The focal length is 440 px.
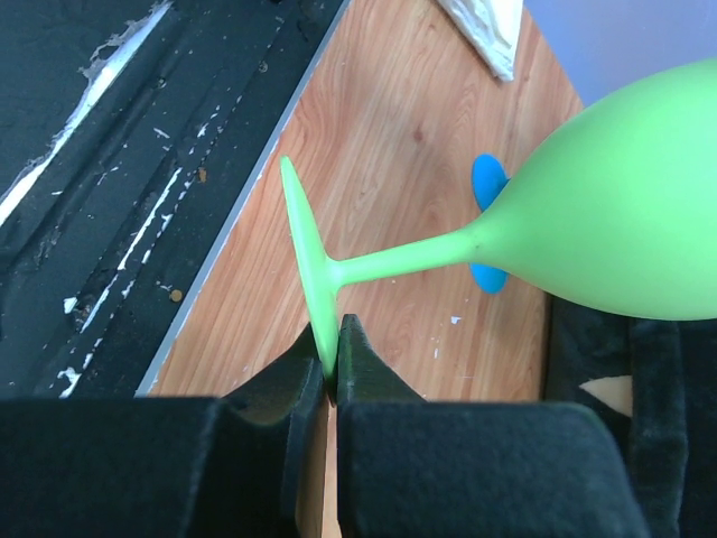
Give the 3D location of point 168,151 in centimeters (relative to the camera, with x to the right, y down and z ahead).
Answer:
(-10.6, -6.5, 24.7)

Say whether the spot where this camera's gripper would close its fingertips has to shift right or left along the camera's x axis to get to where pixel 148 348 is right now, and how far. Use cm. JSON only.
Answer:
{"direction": "left", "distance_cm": 10.4}

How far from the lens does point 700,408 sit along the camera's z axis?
1.193 feet

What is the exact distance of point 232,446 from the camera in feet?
0.125

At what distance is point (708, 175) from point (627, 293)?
3.5 centimetres

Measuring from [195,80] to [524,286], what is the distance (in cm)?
40.4

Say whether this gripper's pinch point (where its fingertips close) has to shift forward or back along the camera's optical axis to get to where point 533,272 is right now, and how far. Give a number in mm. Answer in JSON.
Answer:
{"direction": "back", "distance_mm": 19}

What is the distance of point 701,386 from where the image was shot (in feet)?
1.215

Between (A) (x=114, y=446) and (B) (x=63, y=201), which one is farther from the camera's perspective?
(B) (x=63, y=201)

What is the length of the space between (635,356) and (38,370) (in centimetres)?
45.5

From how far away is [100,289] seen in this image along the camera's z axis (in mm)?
216

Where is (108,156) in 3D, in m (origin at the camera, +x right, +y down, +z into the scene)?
(-0.129, -0.057, 0.225)

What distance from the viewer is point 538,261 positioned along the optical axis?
5.01 inches

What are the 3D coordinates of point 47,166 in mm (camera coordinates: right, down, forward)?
(-146, -47, 205)

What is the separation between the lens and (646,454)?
0.358 meters

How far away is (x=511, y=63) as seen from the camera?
511 mm

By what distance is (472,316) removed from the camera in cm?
42.5

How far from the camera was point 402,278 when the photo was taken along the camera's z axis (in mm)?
365

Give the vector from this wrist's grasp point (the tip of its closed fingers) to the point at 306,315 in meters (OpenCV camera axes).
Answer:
(-0.027, 0.014, 0.147)

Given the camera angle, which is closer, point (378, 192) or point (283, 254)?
point (283, 254)

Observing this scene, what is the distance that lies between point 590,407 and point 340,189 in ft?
1.071

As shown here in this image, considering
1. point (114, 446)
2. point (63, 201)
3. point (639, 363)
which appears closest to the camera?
point (114, 446)

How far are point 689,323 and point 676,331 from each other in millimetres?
14

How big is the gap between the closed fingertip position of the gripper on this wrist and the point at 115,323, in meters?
0.136

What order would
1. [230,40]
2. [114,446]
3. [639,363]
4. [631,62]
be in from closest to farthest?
[114,446] < [230,40] < [639,363] < [631,62]

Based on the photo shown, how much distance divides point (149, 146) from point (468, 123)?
0.337 meters
